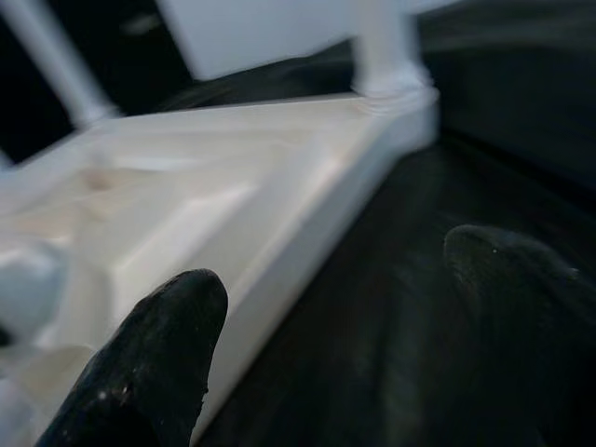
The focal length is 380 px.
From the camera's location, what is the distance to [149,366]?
0.064 m

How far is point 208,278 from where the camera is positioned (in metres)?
0.094

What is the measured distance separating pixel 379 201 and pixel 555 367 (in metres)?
0.207

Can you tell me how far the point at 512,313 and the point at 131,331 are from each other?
7.1 centimetres

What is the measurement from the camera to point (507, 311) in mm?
74

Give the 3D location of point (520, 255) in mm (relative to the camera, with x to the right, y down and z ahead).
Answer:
(45, 7, 76)

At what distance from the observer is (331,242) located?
24.1 cm

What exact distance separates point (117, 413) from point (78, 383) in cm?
1.0

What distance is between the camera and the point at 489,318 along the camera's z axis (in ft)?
0.260

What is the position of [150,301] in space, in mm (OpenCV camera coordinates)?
(-31, 17, 78)

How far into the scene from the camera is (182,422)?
0.071 m

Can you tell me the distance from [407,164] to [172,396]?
0.876 feet

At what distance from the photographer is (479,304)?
84 mm

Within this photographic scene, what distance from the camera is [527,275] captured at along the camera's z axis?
72mm

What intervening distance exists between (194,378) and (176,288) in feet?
0.064

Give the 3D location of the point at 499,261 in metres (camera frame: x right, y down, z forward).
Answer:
(0.042, 0.009, 0.079)

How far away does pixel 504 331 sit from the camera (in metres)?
0.074
